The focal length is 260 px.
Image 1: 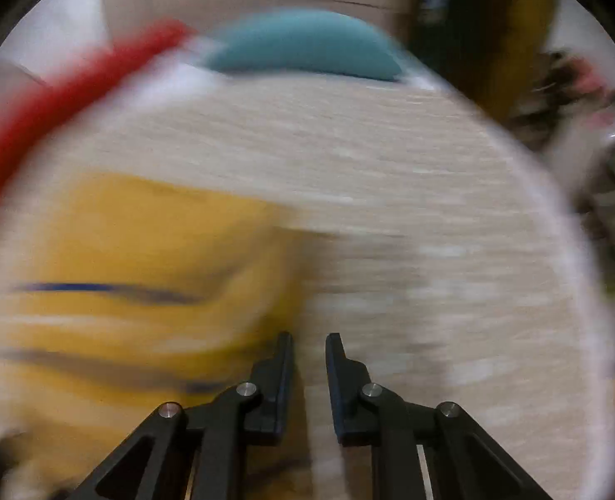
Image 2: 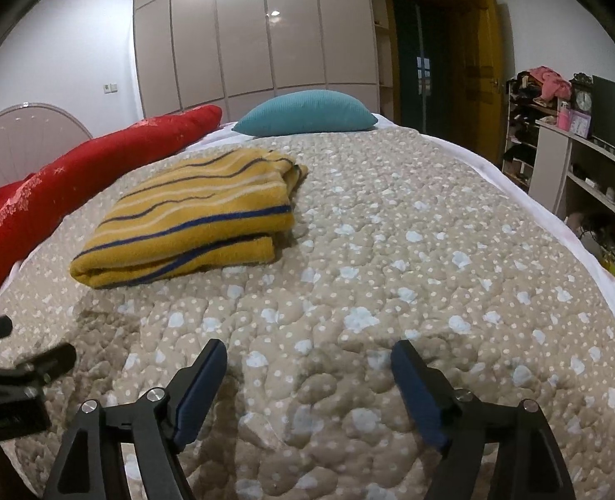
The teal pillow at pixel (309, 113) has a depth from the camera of 684 millimeters.
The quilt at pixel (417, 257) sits 169 millimeters from the camera.
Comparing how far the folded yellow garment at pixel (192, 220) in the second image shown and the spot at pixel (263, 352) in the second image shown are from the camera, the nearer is the spot at pixel (263, 352) in the second image shown.
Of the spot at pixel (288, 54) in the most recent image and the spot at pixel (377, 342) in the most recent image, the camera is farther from the spot at pixel (288, 54) in the most recent image.
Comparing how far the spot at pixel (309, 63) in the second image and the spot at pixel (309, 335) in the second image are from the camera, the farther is the spot at pixel (309, 63) in the second image.
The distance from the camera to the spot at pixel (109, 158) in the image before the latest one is 259 millimeters.
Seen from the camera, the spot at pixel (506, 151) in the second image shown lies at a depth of 1720 millimeters.
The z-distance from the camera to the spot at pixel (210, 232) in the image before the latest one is 174 millimeters.
